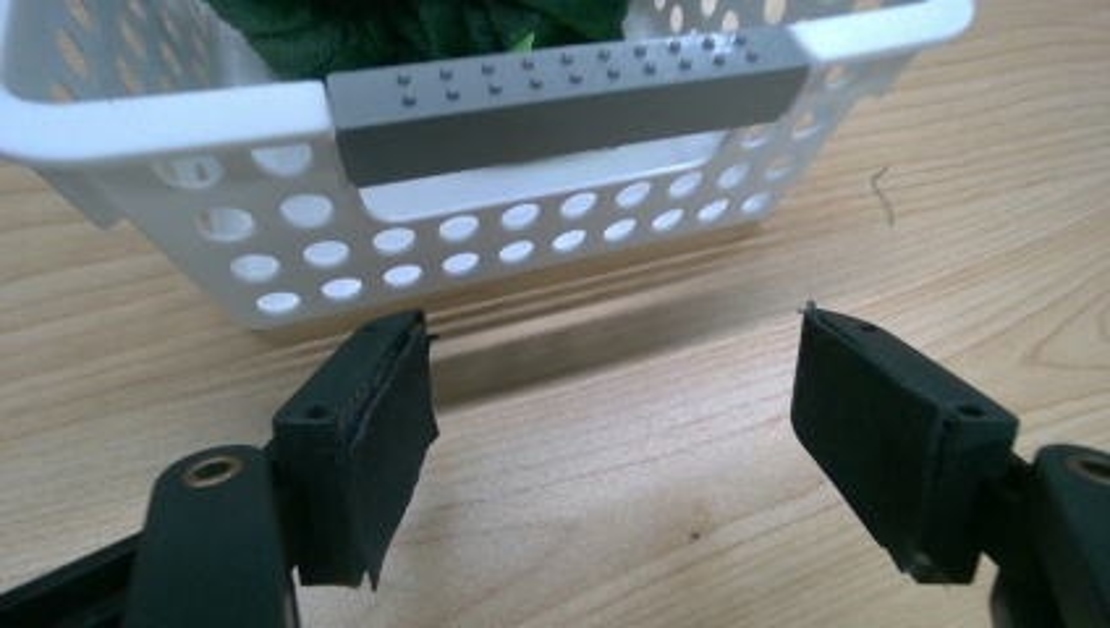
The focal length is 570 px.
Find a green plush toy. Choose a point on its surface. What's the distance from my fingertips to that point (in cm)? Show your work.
Where the fingertips would meet: pixel (603, 352), depth: about 11.4 cm
Green plush toy: pixel (318, 37), depth: about 15.7 cm
Ahead = object depth - fingertip depth = 15.7 - 11.4 = 4.3 cm
Right of the fingertips: about -7.6 cm
Down from the fingertips: about -8.5 cm
Distance = sqrt(ahead^2 + right^2 + down^2) = sqrt(4.3^2 + (-7.6)^2 + (-8.5)^2) = 12.2 cm
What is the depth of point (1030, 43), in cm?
24.6
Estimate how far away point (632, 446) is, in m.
0.138
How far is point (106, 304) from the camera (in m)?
0.143
